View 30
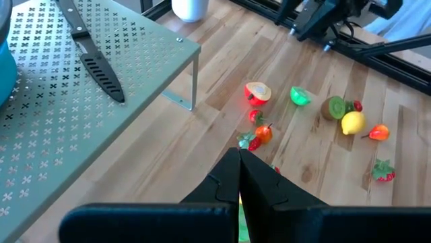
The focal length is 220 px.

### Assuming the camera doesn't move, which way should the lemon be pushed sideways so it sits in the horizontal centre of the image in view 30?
left

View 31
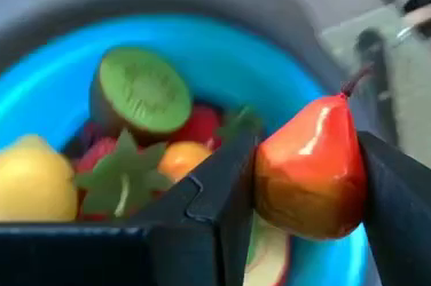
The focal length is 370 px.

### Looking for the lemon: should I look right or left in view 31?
left

